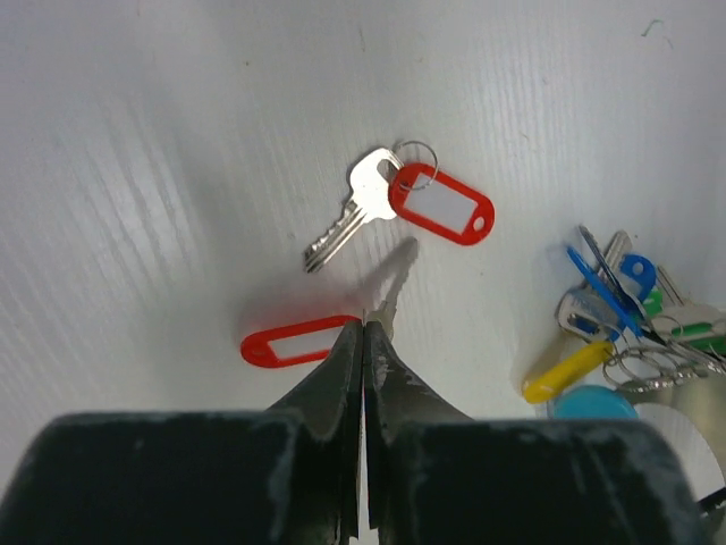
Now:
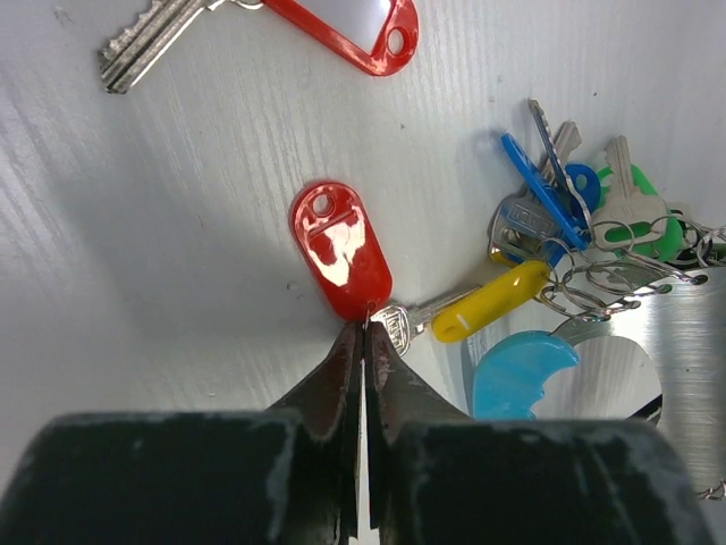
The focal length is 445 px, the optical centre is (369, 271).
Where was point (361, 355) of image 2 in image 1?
on the gripper
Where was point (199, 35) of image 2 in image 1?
[359, 239]
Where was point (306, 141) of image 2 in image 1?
[420, 289]
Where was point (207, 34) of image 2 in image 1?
[364, 238]
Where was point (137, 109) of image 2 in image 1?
[324, 283]
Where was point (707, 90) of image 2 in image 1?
out of view
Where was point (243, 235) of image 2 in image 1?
hidden
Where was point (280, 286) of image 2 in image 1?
hidden
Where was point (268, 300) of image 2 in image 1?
hidden
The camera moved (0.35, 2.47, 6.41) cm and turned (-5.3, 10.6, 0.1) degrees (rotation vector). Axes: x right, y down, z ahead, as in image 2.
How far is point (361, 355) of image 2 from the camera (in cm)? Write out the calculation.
Match in image 1: it moves with the camera, so can't triangulate
Depth ≈ 11.4 cm
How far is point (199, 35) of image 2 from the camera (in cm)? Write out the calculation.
Match in image 1: (359, 239)
Lens distortion: small
Corrected for the turn = (359, 239) rotated by (5.3, -10.6, -0.1) degrees = (275, 196)
Disparity in y = 196 - 35 = 161 px
Pixels from centre = 196 - 271 = -75 px
Depth = (focal length * move down - pixels from centre * move ahead) / disparity = (445 * 2.47 - (-75) * 6.41) / 161 = (1099.15 - (-480.75)) / 161 = 1579.9 / 161 = 9.8 cm
